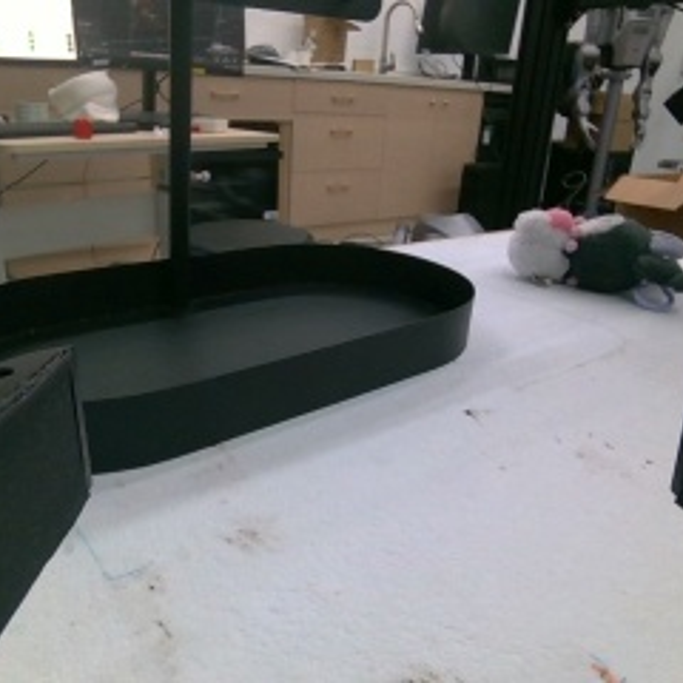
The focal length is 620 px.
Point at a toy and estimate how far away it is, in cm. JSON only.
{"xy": [601, 254], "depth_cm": 44.8}
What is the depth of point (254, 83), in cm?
267.9
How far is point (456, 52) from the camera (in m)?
3.290
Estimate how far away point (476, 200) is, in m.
3.316
